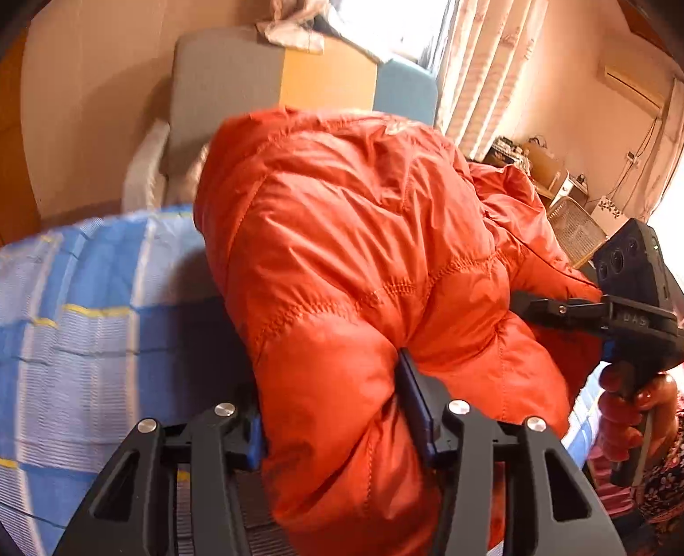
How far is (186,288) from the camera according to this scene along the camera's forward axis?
0.250 meters

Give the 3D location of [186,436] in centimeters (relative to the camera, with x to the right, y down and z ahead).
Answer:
(-4.8, 4.8, 6.3)

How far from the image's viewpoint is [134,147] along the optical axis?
886mm

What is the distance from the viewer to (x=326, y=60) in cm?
76.7

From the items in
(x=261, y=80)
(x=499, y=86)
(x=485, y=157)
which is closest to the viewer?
(x=261, y=80)

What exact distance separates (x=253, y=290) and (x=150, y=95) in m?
1.310

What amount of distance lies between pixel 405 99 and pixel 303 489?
4.235 feet

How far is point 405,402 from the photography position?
89mm

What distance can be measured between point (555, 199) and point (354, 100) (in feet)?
5.161

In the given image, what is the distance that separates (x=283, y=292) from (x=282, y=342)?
1.7cm

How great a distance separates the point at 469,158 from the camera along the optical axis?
57.07 inches

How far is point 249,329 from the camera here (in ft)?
0.301

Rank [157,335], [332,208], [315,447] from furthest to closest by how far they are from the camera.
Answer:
[157,335] → [332,208] → [315,447]

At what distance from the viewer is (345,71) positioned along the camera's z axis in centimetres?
82.0

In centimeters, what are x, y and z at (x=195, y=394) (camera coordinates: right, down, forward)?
(-11.8, 9.3, 18.2)

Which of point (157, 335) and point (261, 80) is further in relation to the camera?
point (261, 80)

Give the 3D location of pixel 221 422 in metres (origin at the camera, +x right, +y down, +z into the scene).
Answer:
(-0.036, 0.043, 0.068)

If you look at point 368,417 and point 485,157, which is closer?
point 368,417

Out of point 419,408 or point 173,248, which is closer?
point 419,408

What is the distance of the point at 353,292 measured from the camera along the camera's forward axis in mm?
97

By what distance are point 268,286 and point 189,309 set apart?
19.2cm

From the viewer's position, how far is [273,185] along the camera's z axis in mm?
106

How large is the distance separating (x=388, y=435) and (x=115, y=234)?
0.387 m
